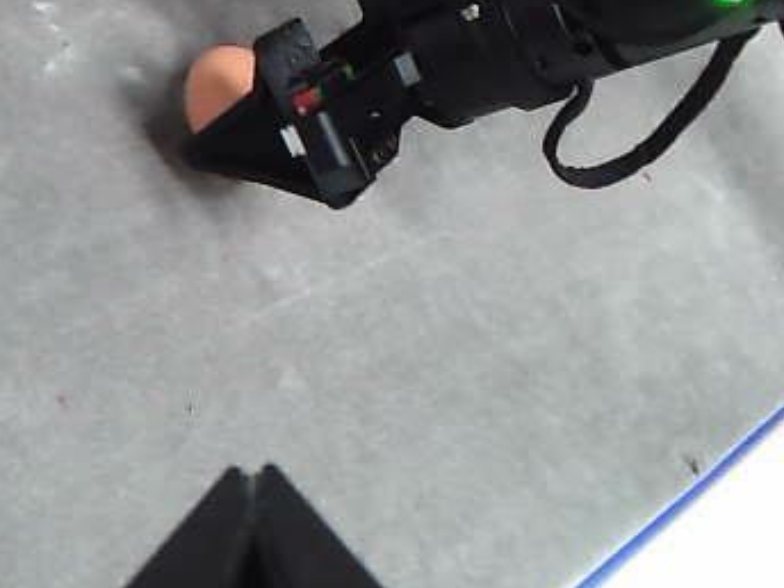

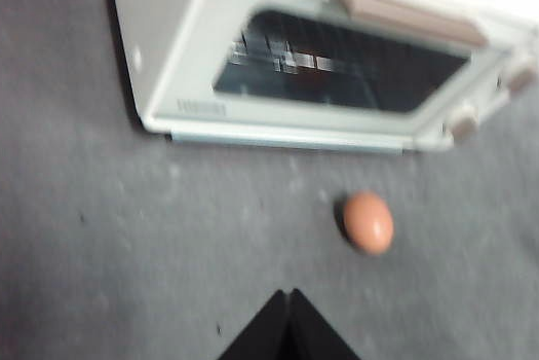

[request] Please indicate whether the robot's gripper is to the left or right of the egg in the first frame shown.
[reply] right
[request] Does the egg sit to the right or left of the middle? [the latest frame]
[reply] right
